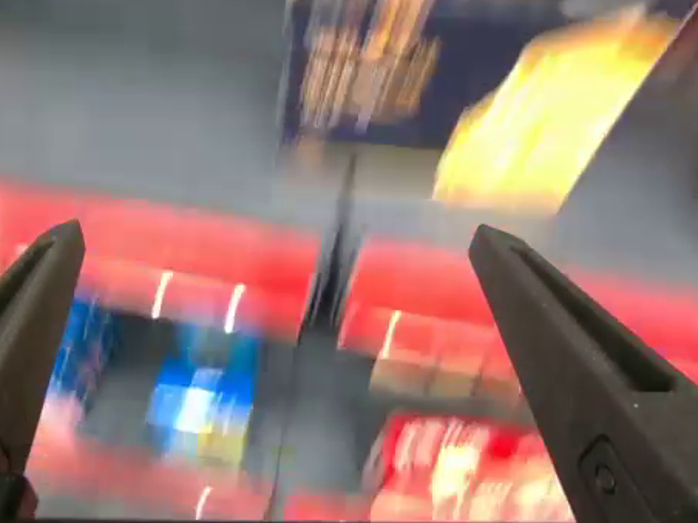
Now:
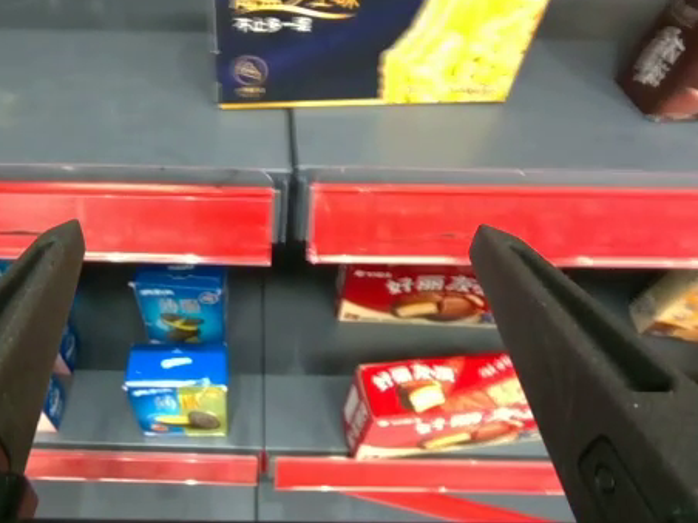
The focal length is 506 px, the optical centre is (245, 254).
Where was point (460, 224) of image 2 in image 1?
hidden
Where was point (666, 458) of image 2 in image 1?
on the gripper
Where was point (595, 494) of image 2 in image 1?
on the gripper
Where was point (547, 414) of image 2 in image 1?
on the gripper
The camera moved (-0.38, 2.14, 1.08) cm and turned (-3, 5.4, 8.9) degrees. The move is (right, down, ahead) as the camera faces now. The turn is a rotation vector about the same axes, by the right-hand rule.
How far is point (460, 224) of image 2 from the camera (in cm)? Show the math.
Match in image 1: hidden, so can't triangulate
Depth ≈ 24.0 cm
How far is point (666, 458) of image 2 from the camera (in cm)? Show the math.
Match in image 1: it moves with the camera, so can't triangulate
Depth ≈ 6.6 cm
